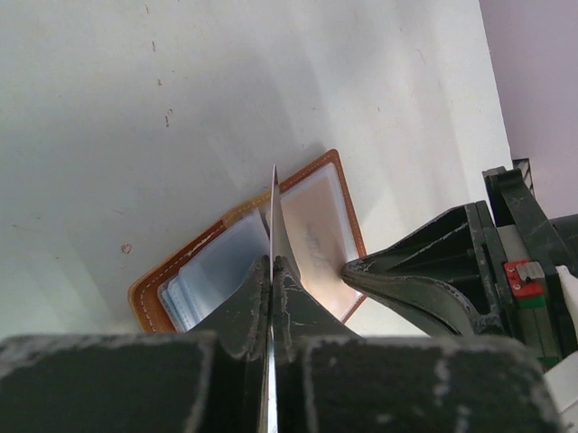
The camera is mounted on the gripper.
Seen from the camera, the spot at pixel column 328, row 56 lies at a depth of 9.8 in.
The distance from the camera to the spot at pixel column 378, row 21 is 11.8 in.
Checking the spot at pixel column 122, row 182 against the spot at pixel column 396, row 99, the farther from the camera turns out to be the spot at pixel column 396, row 99.
Judging by eye, the spot at pixel column 56, row 152 is 5.2 in from the camera.
